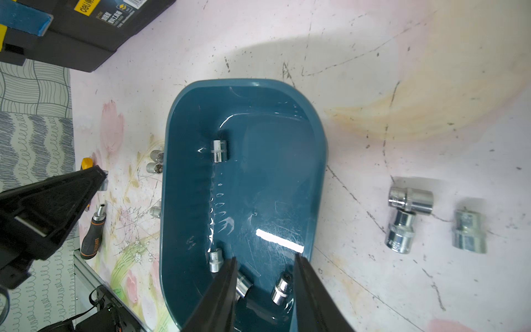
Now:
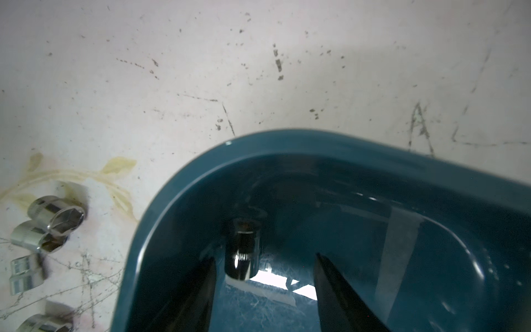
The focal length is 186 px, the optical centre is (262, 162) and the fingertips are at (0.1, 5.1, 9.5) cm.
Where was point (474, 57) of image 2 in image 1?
[304, 29]
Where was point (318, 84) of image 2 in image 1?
[243, 69]
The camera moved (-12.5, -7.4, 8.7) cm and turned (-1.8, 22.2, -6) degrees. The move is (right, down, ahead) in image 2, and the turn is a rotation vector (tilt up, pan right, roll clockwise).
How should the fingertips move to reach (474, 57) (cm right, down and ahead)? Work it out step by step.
Same point in image 1: (304, 29)
Lens distortion: small
With the camera's turn undone = (304, 29) rotated by (1.8, -22.2, 6) degrees = (245, 25)
Disparity in x = 245 - 474 = -229 px
Pixels from centre = 245 - 262 = -17 px
Depth = (focal length · move right - pixels from centre · move ahead) / disparity = (186 · (-12.5) - (-17) · 8.7) / (-229) = (-2325 - (-147.9)) / (-229) = -2177.1 / (-229) = 9.5 cm
Right of the camera ≈ 10.9 cm
Down from the camera ≈ -5.0 cm
Offset = (right, down, depth) - fingertips = (10.9, -5.0, 9.5) - (0.1, 5.1, 9.5) = (10.8, -10.1, 0.0) cm
Between the fingers? no
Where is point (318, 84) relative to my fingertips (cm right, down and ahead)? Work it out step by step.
Same point in image 1: (243, 69)
Lens distortion: small
With the camera's turn undone = (243, 69) rotated by (1.8, -22.2, 6) degrees = (174, 44)
Disparity in x = 174 - 318 = -144 px
Pixels from centre = 174 - 262 = -88 px
Depth = (focal length · move right - pixels from centre · move ahead) / disparity = (186 · (-12.5) - (-88) · 8.7) / (-144) = (-2325 - (-765.6)) / (-144) = -1559.4 / (-144) = 10.8 cm
Right of the camera ≈ 3.3 cm
Down from the camera ≈ -4.2 cm
Offset = (right, down, depth) - fingertips = (3.3, -4.2, 10.8) - (0.1, 5.1, 9.5) = (3.2, -9.3, 1.3) cm
Between the fingers? no
